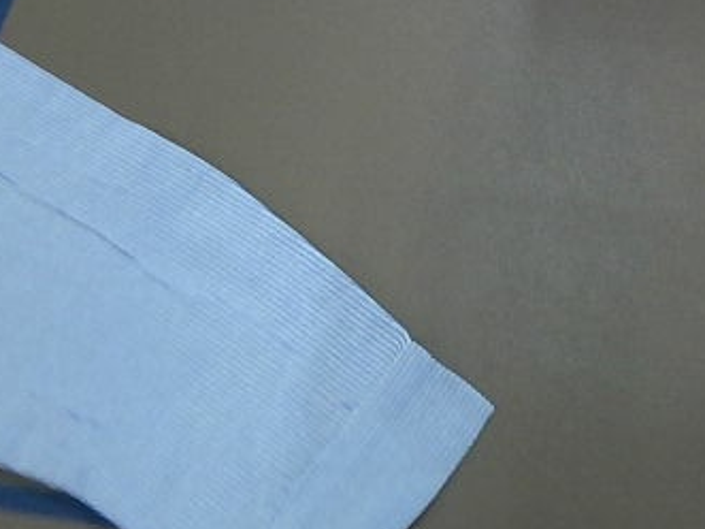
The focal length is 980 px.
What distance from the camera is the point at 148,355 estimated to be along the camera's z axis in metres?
0.411

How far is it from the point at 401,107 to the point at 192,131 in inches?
3.69

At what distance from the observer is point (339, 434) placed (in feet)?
1.267

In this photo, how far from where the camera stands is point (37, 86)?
473 mm

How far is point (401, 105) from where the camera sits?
17.61 inches

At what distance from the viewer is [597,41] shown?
1.476 ft

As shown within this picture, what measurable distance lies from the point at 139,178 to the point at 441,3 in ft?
0.529

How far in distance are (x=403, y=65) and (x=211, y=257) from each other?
0.125 metres

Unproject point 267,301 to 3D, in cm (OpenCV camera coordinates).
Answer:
(-3.5, 1.6, 41.6)

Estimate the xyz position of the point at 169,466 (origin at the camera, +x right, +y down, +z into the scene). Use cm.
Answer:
(-7.0, 7.8, 38.8)

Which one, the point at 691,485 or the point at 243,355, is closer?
the point at 691,485

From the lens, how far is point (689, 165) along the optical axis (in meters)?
0.418

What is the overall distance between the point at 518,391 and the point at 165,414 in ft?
0.461

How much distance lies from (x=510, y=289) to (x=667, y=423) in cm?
8.4

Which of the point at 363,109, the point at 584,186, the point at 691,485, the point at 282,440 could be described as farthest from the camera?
the point at 363,109

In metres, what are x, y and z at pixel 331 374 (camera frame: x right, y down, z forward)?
(-0.008, 0.044, 0.399)

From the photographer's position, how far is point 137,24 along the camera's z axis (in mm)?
482

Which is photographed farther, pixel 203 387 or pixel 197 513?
pixel 203 387

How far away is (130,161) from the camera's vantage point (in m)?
0.451

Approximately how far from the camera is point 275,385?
0.400 meters

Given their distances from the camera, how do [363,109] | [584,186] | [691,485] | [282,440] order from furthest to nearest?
[363,109], [584,186], [282,440], [691,485]

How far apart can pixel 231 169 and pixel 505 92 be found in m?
0.127

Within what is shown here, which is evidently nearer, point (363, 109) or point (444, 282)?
point (444, 282)
